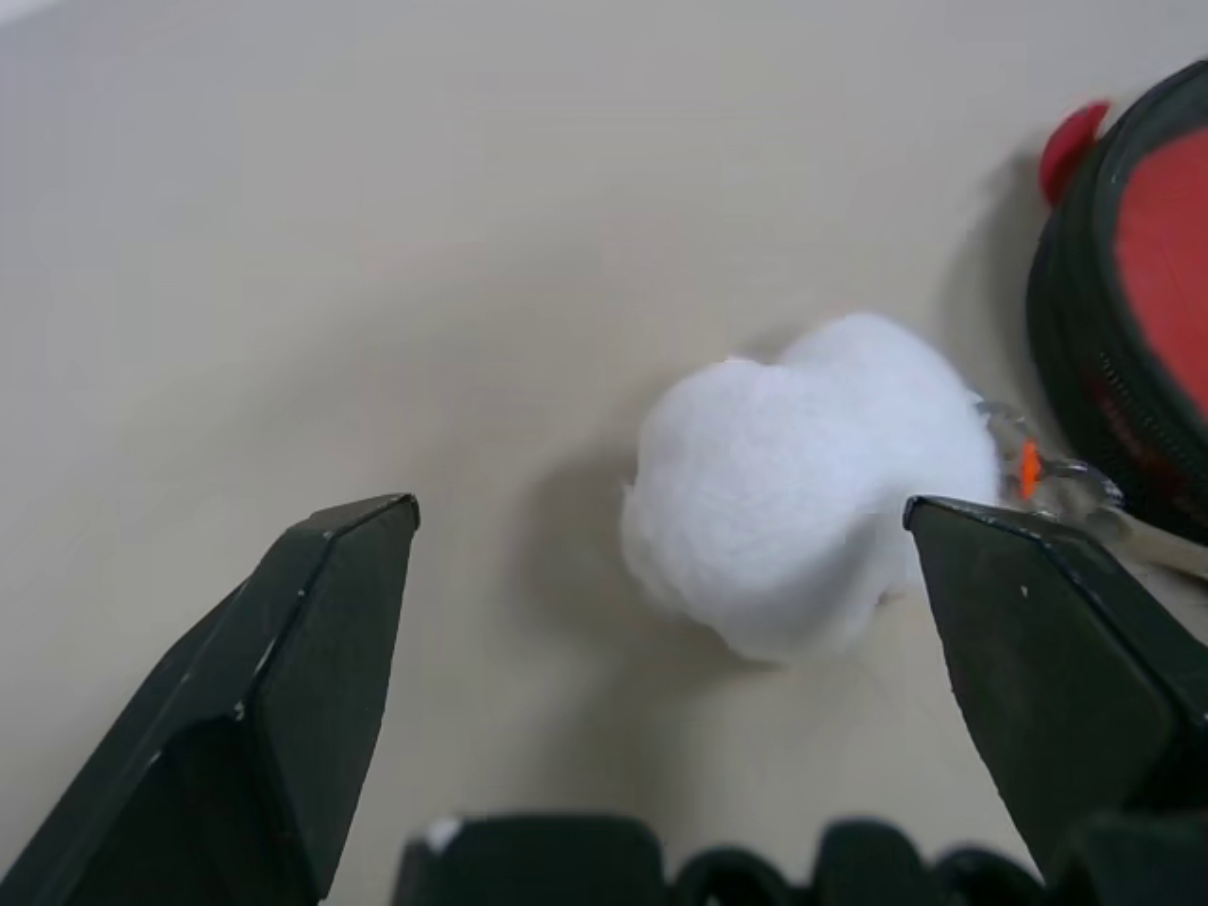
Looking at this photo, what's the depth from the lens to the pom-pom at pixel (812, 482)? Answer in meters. 0.109 meters.
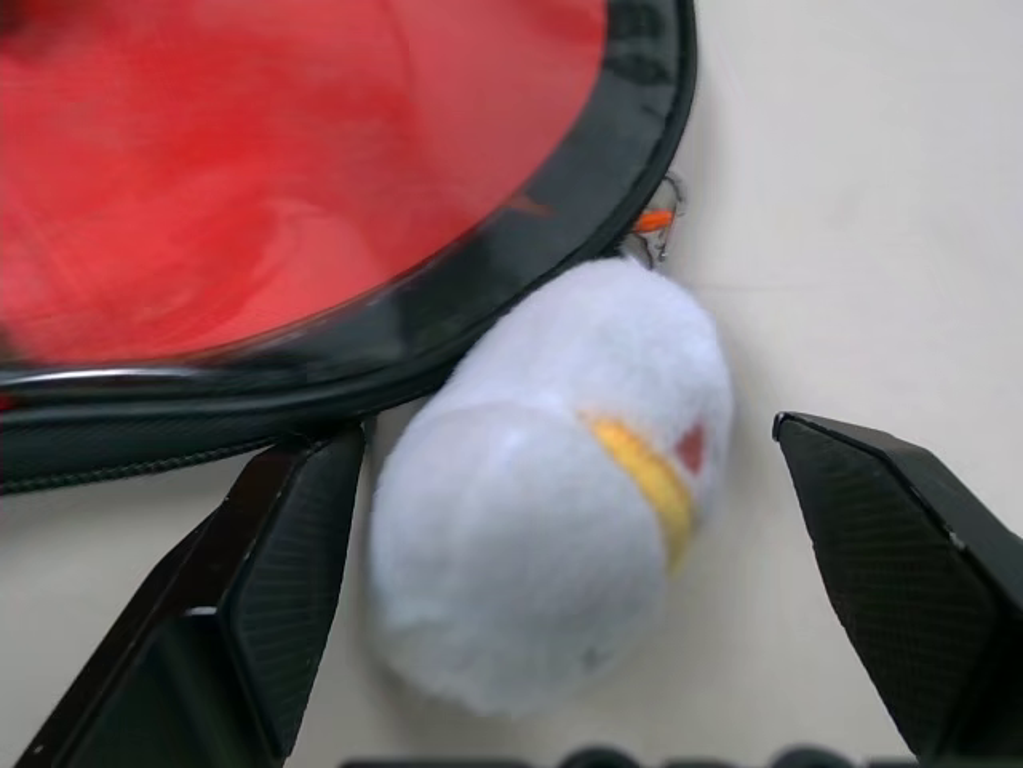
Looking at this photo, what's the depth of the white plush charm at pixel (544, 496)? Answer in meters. 0.074 meters.
